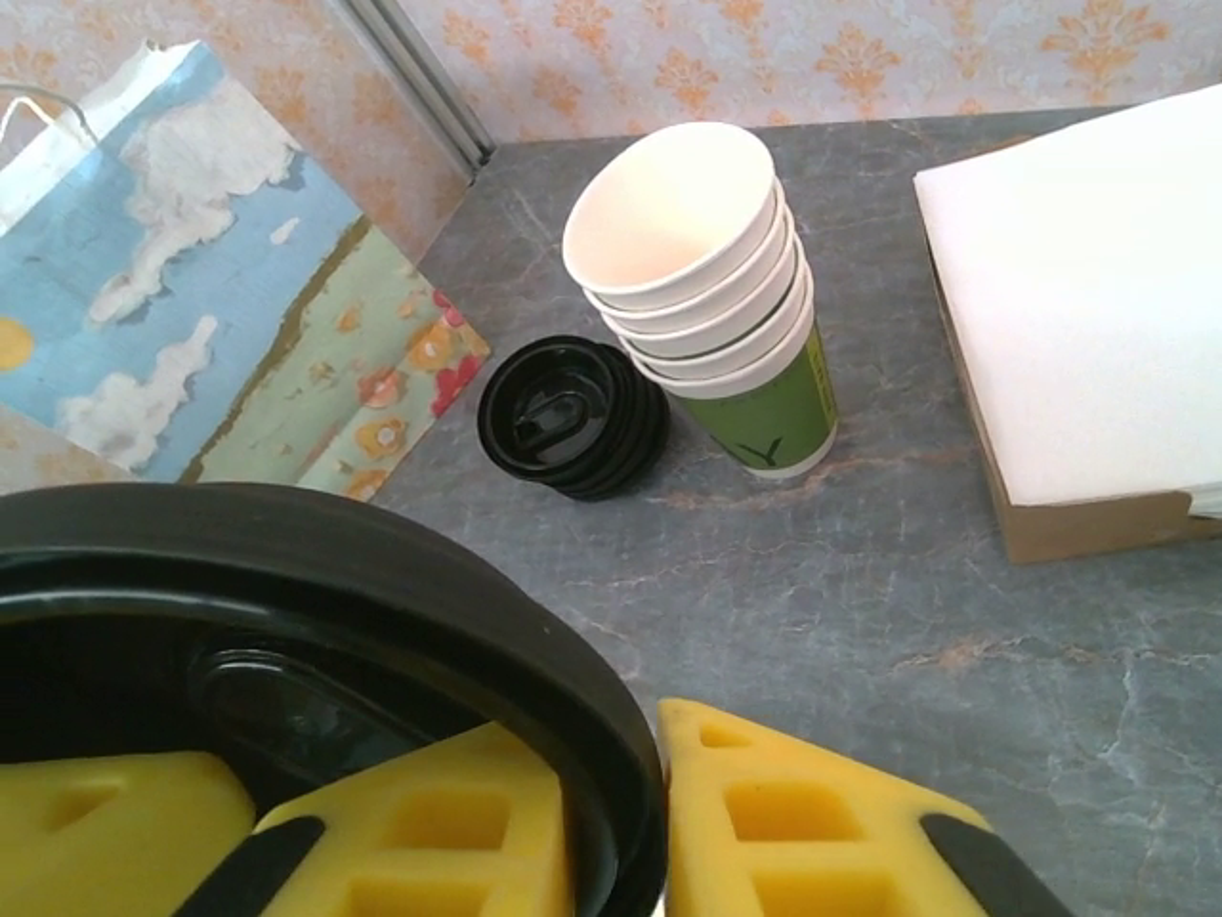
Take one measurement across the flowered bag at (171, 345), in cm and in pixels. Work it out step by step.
Actual size ≈ 20.7 cm
Opposite edges: (70, 442), (337, 187)
Size in pixels = √((337 − 70)² + (442 − 187)²) = 369 px
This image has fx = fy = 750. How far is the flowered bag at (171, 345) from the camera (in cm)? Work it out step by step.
Distance = focal length × actual size ÷ size in pixels = 750 × 20.7 ÷ 369 = 42.1 cm
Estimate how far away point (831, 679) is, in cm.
34.1
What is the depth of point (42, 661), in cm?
8.4
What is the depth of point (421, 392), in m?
0.55
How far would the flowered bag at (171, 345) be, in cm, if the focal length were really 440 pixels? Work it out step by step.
Distance = focal length × actual size ÷ size in pixels = 440 × 20.7 ÷ 369 = 24.7 cm
